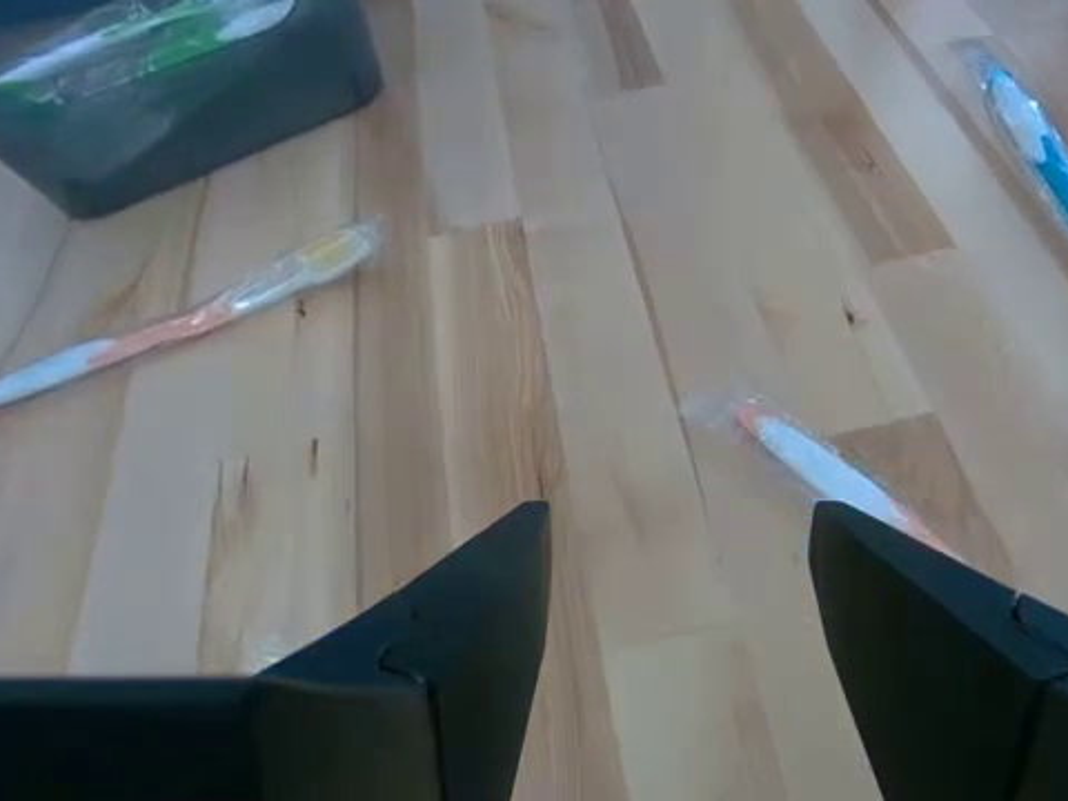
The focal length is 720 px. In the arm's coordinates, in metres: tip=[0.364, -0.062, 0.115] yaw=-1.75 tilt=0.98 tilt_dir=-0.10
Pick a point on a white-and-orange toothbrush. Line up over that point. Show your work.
White-and-orange toothbrush: at (824, 463)
Going straight down, the gripper lands at: (716, 721)
Error right in the image ≈ 0.042 m
Error up in the image ≈ 0.081 m
Image right, in the arm's axes = (cos(yaw), sin(yaw)) = (cos(-1.75), sin(-1.75)) = (-0.178, -0.984)
Image up, in the arm's axes = (-sin(yaw), cos(yaw)) = (0.984, -0.178)
Move = error right · image right + error up · image up = 0.042 · (-0.178, -0.984) + 0.081 · (0.984, -0.178) = (0.072, -0.056) m
Goal = tip + move = (0.364, -0.062) + (0.072, -0.056) = (0.436, -0.118) m
Length of the move = √(0.072² + (-0.056)²) = 0.091 m
Lined up before moving (within 0.02 m)? 0.091 ≥ 0.02, so no
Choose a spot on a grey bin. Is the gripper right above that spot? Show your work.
Grey bin: at (156, 90)
Going straight down, the gripper lands at: (716, 721)
Error right in the image ≈ -0.245 m
Error up in the image ≈ 0.273 m
Image right, in the arm's axes = (cos(yaw), sin(yaw)) = (cos(-1.75), sin(-1.75)) = (-0.178, -0.984)
Image up, in the arm's axes = (-sin(yaw), cos(yaw)) = (0.984, -0.178)
Move = error right · image right + error up · image up = -0.245 · (-0.178, -0.984) + 0.273 · (0.984, -0.178) = (0.312, 0.192) m
Goal = tip + move = (0.364, -0.062) + (0.312, 0.192) = (0.676, 0.130) m
Length of the move = √(0.312² + 0.192²) = 0.366 m
Lined up (within 0.02 m)? 0.366 ≥ 0.02, so no
